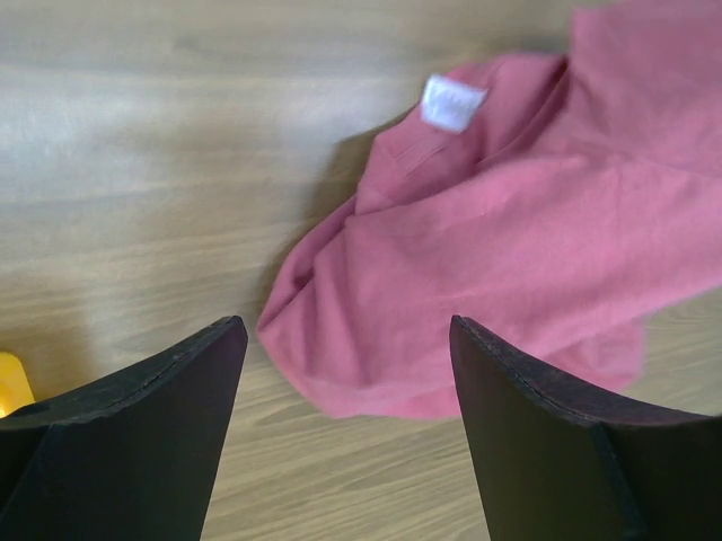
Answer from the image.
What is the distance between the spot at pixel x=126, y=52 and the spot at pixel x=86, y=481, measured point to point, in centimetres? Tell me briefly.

The spot at pixel x=126, y=52 and the spot at pixel x=86, y=481 are 20.4 cm apart.

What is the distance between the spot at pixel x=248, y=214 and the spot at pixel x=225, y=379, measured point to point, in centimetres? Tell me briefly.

The spot at pixel x=248, y=214 and the spot at pixel x=225, y=379 are 13.1 cm apart.

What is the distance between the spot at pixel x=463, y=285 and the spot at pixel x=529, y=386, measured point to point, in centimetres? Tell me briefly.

The spot at pixel x=463, y=285 and the spot at pixel x=529, y=386 are 14.2 cm apart.

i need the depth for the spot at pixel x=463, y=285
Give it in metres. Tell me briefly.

The spot at pixel x=463, y=285 has a depth from the camera of 0.226 m.

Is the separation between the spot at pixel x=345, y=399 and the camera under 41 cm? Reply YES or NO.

YES.

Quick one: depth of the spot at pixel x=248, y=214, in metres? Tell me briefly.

The camera is separated from the spot at pixel x=248, y=214 by 0.241 m.

